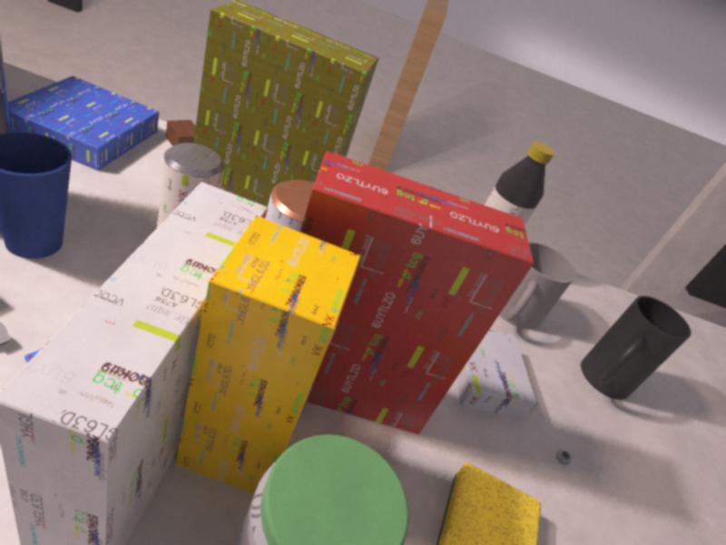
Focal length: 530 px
Would you say the box at pixel (496, 378) sits under 30cm away from the camera? Answer yes or no.
=> no
At what distance from the camera does the mug at pixel (636, 341) appear in centimeters? Tell me briefly.
=> Close to 55.7cm.
Kindly provide the distance between the box at pixel (496, 378) and the point at (77, 214). Use centimeters. Tell me briefly.
=> Roughly 47.5cm.
Can you tell how far the point at (137, 303) is from the camera in centimeters? Tell me briefly.
=> About 29.8cm.
Could you estimate how far the point at (481, 349) is from the camera in centimeters? Tell me briefly.
=> Maybe 57.3cm.
